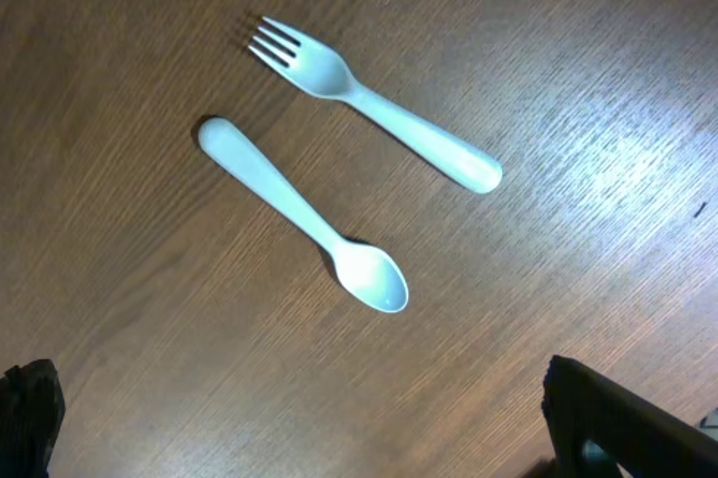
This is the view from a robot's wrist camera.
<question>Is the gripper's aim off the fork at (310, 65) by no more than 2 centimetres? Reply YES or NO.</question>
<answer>NO</answer>
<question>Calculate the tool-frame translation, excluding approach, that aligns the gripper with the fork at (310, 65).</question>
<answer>right 0.9 centimetres and up 3.8 centimetres</answer>
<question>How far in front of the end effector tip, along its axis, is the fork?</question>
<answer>18.9 centimetres</answer>
